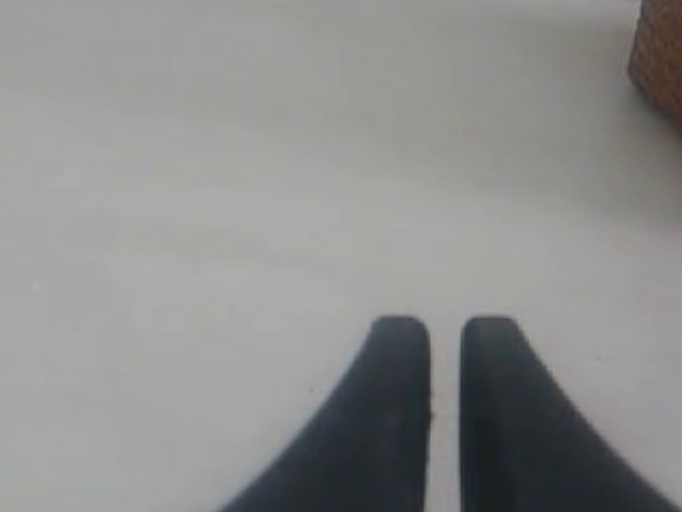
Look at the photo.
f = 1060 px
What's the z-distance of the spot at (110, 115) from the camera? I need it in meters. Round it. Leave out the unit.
0.51
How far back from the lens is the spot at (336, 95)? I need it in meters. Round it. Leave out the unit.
0.54
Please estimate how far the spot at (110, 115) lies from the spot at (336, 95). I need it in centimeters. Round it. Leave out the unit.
11
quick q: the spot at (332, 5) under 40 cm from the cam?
no
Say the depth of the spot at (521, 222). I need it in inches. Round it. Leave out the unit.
18
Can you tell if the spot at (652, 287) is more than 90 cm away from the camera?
no
